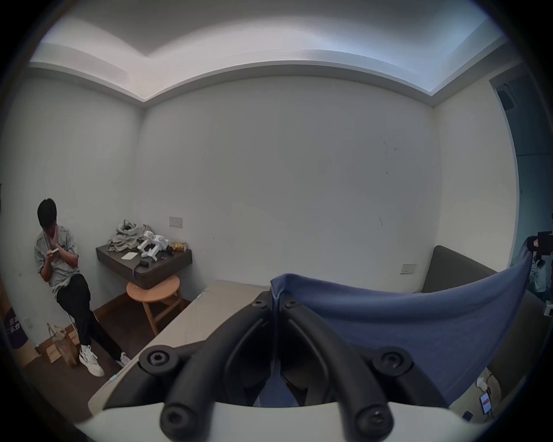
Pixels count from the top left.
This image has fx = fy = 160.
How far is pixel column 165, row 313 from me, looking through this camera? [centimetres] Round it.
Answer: approx. 91 centimeters
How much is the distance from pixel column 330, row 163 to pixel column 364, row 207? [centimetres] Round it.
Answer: approx. 41 centimeters
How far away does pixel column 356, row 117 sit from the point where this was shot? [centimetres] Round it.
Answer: approx. 101 centimeters
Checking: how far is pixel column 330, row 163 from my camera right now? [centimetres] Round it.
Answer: approx. 110 centimeters
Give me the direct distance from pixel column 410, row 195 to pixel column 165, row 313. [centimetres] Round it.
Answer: approx. 212 centimeters
